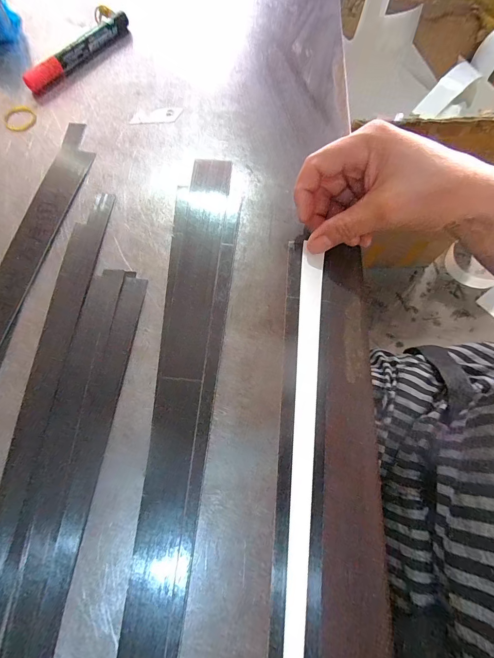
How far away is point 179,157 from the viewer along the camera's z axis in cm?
28.6

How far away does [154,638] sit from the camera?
174mm

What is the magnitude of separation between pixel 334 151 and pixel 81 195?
207 millimetres

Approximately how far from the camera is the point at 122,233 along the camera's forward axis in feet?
0.845

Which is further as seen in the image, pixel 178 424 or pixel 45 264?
pixel 45 264

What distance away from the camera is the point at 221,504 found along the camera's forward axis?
19.6cm

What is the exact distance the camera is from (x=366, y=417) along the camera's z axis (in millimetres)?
212

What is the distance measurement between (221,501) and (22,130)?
14.44 inches

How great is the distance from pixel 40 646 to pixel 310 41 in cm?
55.6

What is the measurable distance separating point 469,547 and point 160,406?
0.226 m

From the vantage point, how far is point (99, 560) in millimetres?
185

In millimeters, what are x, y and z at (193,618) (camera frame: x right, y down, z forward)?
(-30, 158, 178)

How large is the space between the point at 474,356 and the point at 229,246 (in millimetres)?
354

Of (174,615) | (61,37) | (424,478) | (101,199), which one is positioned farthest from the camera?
(61,37)

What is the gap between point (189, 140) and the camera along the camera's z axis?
0.963 ft

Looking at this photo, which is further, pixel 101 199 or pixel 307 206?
pixel 101 199

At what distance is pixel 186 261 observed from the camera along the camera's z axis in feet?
0.815

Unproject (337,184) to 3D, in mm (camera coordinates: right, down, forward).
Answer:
(67, -107, 234)

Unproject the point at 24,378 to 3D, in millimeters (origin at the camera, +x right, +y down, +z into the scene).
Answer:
(-154, 34, 219)

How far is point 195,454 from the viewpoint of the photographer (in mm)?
204

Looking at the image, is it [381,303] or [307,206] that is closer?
[307,206]

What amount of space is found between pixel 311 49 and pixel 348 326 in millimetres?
333

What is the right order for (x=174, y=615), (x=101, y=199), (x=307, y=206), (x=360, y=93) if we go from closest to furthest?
(x=174, y=615) → (x=307, y=206) → (x=101, y=199) → (x=360, y=93)
